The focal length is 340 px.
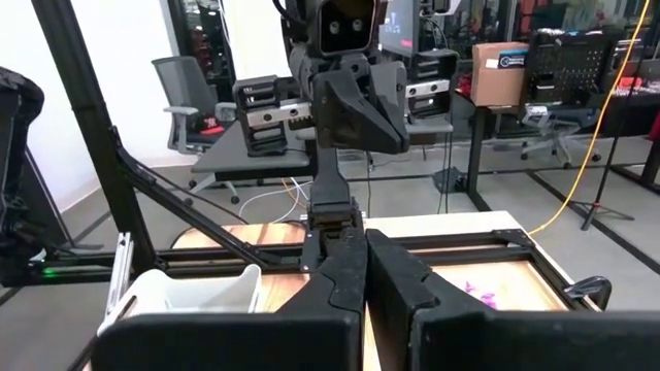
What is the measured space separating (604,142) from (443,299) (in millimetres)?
3918

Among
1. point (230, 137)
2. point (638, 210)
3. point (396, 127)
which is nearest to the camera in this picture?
point (396, 127)

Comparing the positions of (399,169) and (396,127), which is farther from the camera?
(399,169)

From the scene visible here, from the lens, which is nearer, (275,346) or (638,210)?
(275,346)

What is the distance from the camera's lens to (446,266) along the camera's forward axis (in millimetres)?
621

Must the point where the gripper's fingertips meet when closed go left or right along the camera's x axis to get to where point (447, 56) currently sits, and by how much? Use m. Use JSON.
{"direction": "right", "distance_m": 0.084}

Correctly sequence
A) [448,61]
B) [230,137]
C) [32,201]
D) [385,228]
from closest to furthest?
[448,61]
[385,228]
[230,137]
[32,201]

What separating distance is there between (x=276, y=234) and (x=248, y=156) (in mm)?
386

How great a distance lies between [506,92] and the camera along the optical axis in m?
2.06

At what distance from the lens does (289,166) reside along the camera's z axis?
989 millimetres

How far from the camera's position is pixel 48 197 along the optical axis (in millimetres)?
2134

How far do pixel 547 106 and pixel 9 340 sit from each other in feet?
10.26

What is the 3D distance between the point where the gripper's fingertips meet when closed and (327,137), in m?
0.16

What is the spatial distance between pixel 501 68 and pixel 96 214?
3211mm

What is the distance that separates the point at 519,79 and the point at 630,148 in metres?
2.16

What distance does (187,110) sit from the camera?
239.6 centimetres

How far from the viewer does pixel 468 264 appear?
62.3 centimetres

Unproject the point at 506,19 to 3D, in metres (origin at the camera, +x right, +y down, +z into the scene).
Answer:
(1.604, -1.563, 3.105)

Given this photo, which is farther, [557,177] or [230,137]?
[557,177]

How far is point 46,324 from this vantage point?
64.64 inches

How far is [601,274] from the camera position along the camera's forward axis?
5.776ft

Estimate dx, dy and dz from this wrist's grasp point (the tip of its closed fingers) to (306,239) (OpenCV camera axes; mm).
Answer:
(-70, 93, 574)

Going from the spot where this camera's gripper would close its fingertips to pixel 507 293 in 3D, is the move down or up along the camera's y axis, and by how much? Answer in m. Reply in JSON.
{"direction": "down", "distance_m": 0.161}

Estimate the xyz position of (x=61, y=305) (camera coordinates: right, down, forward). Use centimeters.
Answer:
(-146.7, 64.3, 175.8)

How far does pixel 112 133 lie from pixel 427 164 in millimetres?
2982

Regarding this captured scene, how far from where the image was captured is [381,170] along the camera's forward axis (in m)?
3.16

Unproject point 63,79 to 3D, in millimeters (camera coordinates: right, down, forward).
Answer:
(-394, -152, 476)
